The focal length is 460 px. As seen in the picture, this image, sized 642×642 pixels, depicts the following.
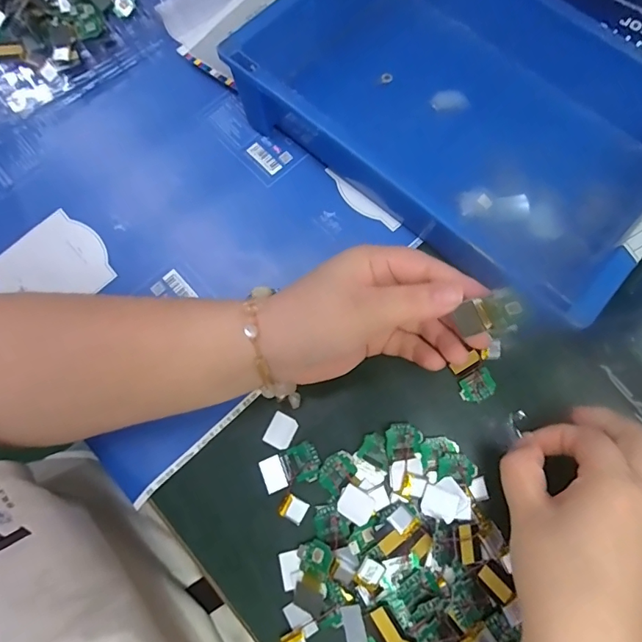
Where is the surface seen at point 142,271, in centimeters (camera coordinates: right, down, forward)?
(-13.1, -3.7, 35.6)

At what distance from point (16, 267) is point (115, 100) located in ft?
0.524

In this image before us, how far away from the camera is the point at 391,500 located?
0.979 ft

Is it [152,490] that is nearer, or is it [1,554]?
[1,554]

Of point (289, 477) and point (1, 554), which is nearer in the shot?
point (1, 554)

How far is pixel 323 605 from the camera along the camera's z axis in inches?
11.32

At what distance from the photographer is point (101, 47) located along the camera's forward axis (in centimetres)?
40.1

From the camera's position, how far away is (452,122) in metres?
0.353

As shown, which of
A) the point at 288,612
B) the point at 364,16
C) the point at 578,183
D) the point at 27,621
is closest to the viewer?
the point at 27,621

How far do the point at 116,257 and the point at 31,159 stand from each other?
12.1 centimetres

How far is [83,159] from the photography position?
38.8 cm

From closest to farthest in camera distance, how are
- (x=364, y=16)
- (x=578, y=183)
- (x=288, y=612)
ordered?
(x=288, y=612) → (x=578, y=183) → (x=364, y=16)

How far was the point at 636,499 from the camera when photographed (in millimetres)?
211

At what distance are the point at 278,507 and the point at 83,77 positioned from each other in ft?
1.227

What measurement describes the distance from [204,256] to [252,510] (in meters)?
0.185

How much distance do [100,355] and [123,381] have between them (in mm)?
19

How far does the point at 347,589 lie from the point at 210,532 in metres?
0.096

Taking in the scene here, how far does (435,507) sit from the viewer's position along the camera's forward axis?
29.1 cm

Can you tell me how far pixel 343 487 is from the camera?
0.299 m

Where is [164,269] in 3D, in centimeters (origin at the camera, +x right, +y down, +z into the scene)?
(-11.5, -3.9, 35.4)

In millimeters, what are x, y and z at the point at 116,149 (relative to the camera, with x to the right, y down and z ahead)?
(-165, -140, 386)

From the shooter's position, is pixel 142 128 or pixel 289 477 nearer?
pixel 289 477

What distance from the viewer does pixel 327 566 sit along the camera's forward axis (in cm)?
28.8
